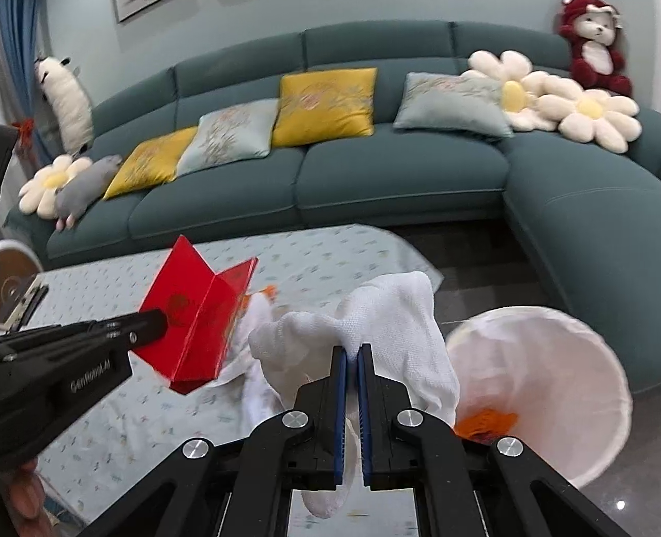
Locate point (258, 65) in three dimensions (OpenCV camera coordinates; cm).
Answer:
(-36.6, -98.4, 130.8)

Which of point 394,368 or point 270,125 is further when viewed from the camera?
point 270,125

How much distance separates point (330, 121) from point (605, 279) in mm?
1017

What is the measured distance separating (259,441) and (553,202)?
33.90 inches

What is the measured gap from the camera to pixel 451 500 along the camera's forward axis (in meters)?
0.05

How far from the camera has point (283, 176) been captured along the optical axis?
1021 mm

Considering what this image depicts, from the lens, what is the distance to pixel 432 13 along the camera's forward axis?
3.863 ft

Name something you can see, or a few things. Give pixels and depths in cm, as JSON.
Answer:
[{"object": "white cloth glove", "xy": [381, 322], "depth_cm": 12.8}, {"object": "white-lined trash bin", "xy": [583, 395], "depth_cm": 31.0}]

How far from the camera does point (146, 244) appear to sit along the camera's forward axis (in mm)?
1099

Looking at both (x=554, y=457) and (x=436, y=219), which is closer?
(x=554, y=457)

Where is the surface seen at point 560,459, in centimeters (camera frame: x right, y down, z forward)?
(31.8, 26.8, 30.2)

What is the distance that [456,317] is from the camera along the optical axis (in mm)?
936

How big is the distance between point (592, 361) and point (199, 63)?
1.86 m

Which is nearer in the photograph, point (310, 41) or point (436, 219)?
point (436, 219)

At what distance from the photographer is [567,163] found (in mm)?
778

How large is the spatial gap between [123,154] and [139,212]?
66.2 centimetres

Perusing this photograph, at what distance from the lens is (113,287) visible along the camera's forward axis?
609 mm

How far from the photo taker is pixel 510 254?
3.616ft
